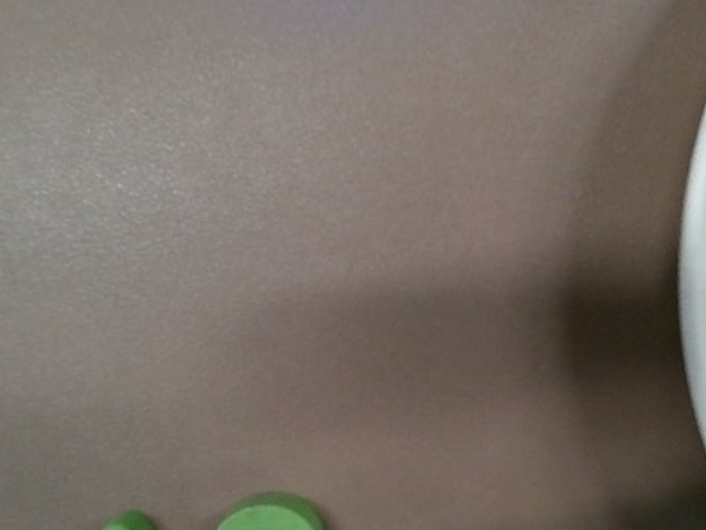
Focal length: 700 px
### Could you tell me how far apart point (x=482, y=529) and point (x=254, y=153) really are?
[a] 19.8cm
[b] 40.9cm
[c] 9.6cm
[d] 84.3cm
[c]

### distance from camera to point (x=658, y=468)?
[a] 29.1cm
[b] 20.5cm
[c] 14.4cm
[c]

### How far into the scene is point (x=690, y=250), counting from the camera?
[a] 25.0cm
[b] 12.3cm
[b]

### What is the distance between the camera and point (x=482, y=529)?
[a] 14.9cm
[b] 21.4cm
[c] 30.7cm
[a]

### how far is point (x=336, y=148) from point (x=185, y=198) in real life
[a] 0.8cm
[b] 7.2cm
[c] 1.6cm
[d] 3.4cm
[d]

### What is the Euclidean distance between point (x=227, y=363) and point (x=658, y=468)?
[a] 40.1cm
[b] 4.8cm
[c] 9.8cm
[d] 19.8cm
[c]

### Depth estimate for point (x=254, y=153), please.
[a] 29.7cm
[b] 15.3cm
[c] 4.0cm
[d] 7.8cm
[b]

